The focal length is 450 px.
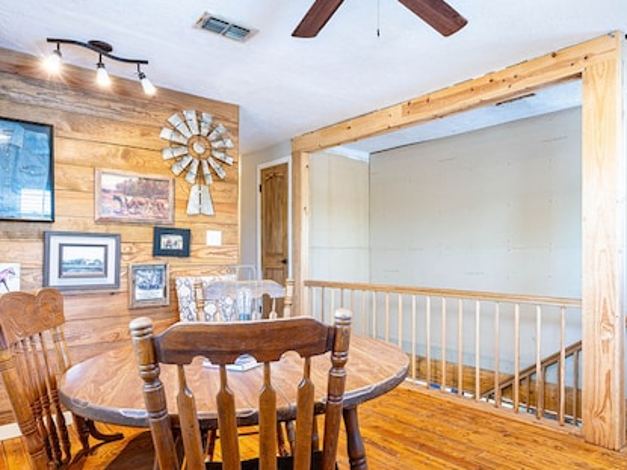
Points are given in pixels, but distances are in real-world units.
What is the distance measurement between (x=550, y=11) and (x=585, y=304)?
1624 mm

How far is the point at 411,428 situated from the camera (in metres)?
2.72

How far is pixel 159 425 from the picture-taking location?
103 cm

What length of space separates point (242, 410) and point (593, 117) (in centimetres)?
246

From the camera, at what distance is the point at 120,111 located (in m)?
3.48

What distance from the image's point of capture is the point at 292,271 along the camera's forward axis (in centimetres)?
485

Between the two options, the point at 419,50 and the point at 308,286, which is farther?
the point at 308,286

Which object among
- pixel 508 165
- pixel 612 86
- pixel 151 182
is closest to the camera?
pixel 612 86

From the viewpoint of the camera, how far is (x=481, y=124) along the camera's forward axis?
442cm

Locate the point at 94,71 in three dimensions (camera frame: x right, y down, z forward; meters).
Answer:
(-1.47, -1.11, 3.37)

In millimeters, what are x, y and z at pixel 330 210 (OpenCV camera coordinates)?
(228, -288, 5482)

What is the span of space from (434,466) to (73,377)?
171 centimetres

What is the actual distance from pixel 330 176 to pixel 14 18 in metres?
3.37

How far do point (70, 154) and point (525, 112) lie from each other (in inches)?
145

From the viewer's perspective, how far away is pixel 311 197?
529cm

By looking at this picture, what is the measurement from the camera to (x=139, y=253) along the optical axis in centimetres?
351

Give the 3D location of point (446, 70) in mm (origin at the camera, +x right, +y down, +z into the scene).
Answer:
(919, -1124, 3012)

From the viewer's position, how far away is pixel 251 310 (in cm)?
187

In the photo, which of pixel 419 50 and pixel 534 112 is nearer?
pixel 419 50

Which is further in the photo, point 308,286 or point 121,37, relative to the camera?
point 308,286

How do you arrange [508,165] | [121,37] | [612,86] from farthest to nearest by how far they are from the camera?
1. [508,165]
2. [121,37]
3. [612,86]

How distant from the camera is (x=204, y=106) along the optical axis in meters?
3.85

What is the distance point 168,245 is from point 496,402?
8.80 feet
